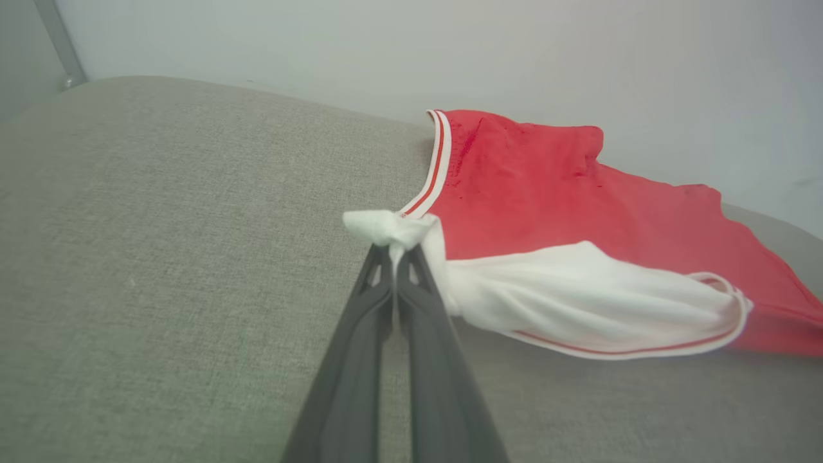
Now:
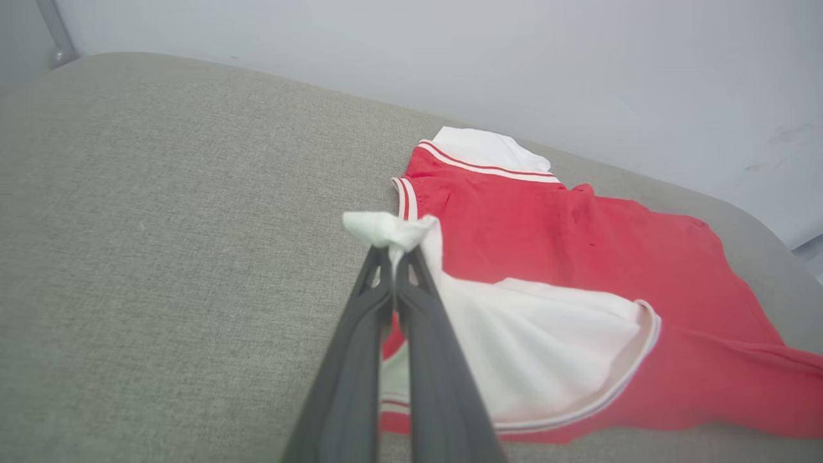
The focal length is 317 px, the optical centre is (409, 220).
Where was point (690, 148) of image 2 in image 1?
[736, 164]
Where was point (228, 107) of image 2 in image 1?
[241, 132]
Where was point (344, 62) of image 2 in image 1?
[364, 82]
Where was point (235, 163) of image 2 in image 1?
[248, 197]
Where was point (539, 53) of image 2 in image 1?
[574, 66]
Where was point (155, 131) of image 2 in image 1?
[157, 161]
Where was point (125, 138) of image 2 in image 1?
[121, 170]
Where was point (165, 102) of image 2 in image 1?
[171, 128]
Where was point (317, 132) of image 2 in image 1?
[342, 157]
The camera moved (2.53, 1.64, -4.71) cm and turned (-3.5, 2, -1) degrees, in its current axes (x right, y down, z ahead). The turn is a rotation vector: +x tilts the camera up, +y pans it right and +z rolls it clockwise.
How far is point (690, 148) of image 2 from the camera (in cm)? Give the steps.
Same point in image 1: (736, 164)
Lens distortion: too large to triangulate
Estimated depth ≈ 65.8 cm
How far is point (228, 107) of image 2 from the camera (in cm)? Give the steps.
Same point in image 1: (241, 132)
Lens distortion: small
With the camera's turn undone = (241, 132) rotated by (3.5, -2, 1) degrees = (225, 106)
Parallax in x = 225 − 228 = -3 px, too small to triangulate
Estimated depth ≈ 31.9 cm
